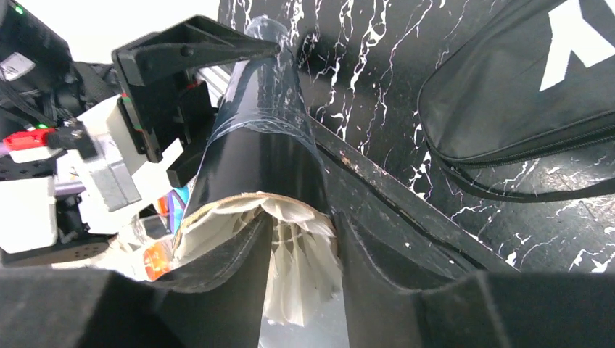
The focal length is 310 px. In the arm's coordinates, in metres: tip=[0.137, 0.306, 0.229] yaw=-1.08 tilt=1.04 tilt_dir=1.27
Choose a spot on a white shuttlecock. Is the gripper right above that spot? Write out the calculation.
White shuttlecock: at (304, 279)
Where the gripper would land: (304, 219)
Gap right in the image: about 0.016 m
Gap up in the image: about -0.020 m
Image right, in the arm's axes = (cos(yaw), sin(yaw)) = (cos(-1.08), sin(-1.08)) = (0.471, -0.882)
Image up, in the arm's axes = (-sin(yaw), cos(yaw)) = (0.882, 0.471)
Move = gap right * image right + gap up * image up = 0.016 * (0.471, -0.882) + (-0.020) * (0.882, 0.471) = (-0.010, -0.024) m
Goal = tip + move = (0.137, 0.306) + (-0.010, -0.024) = (0.127, 0.282) m
Distance to move = sqrt((-0.010)^2 + (-0.024)^2) = 0.026 m
Lined up (within 0.02 m)? 0.026 >= 0.02, so no
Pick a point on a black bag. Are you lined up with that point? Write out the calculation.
Black bag: at (518, 97)
Where the gripper would land: (304, 219)
Gap right in the image: about 0.023 m
Gap up in the image: about 0.062 m
Image right, in the arm's axes = (cos(yaw), sin(yaw)) = (cos(-1.08), sin(-1.08)) = (0.471, -0.882)
Image up, in the arm's axes = (-sin(yaw), cos(yaw)) = (0.882, 0.471)
Move = gap right * image right + gap up * image up = 0.023 * (0.471, -0.882) + 0.062 * (0.882, 0.471) = (0.066, 0.009) m
Goal = tip + move = (0.137, 0.306) + (0.066, 0.009) = (0.203, 0.315) m
Distance to move = sqrt(0.066^2 + 0.009^2) = 0.067 m
Lined up (within 0.02 m)? 0.067 >= 0.02, so no
